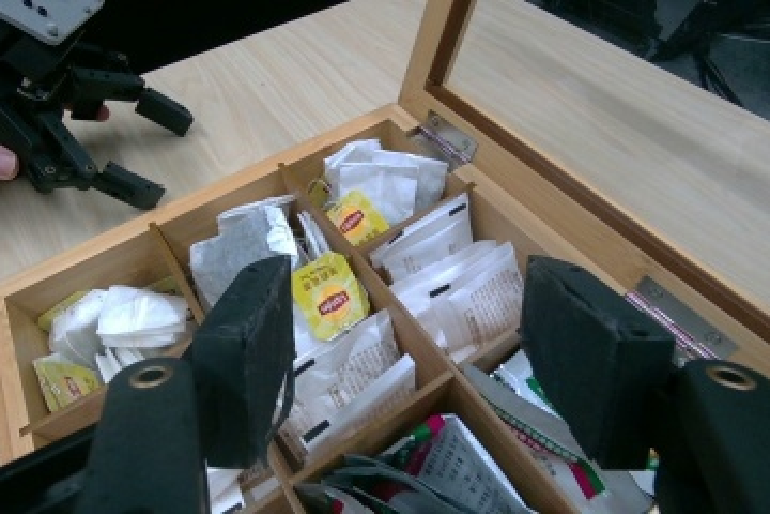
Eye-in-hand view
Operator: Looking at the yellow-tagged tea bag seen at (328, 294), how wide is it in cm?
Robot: 2.6 centimetres
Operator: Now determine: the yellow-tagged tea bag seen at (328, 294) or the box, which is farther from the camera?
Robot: The box
